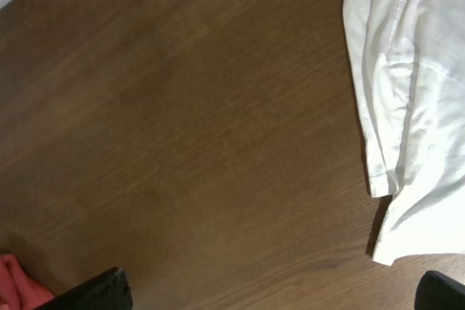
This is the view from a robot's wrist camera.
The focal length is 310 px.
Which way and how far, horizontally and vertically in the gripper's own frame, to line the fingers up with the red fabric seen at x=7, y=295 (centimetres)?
It's 32.3 cm left and 21.9 cm down.
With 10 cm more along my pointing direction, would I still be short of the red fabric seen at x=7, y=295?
Yes.
